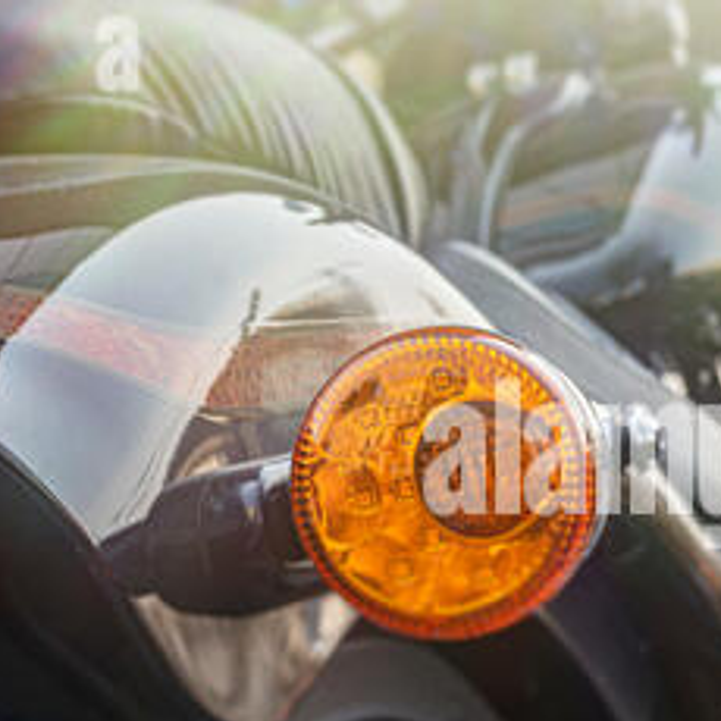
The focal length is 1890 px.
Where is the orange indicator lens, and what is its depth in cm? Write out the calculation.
Location: (446, 484)
Edges: (396, 628), (496, 336)
Size in the image = √((496 − 396)² + (628 − 336)²) = 309 px
Real size ≈ 7.8 cm
Distance from the camera = focal length × real size ÷ size in the image = 1890 × 7.8 ÷ 309 = 47.7 cm
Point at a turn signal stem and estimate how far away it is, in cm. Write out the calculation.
Location: (217, 543)
Edges: (111, 559), (296, 534)
Size in the image = √((296 − 111)² + (559 − 534)²) = 187 px
Real size ≈ 4.8 cm
Distance from the camera = focal length × real size ÷ size in the image = 1890 × 4.8 ÷ 187 = 48.5 cm
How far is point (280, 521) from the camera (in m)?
0.481
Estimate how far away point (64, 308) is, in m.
0.477
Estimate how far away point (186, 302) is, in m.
0.490
